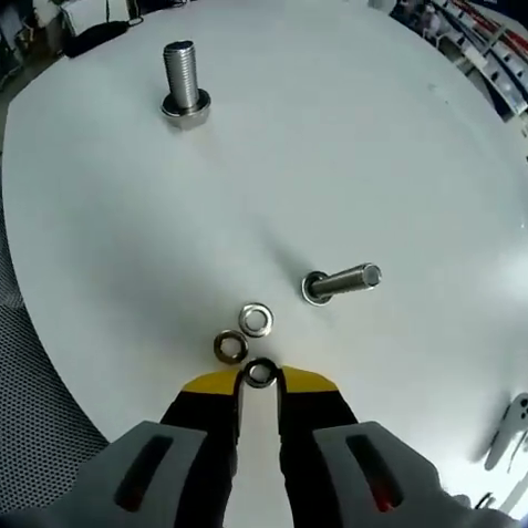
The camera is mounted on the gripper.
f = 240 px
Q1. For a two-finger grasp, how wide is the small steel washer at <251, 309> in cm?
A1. 1.9 centimeters

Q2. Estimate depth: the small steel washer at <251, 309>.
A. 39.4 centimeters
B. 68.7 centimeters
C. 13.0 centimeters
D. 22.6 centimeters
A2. C

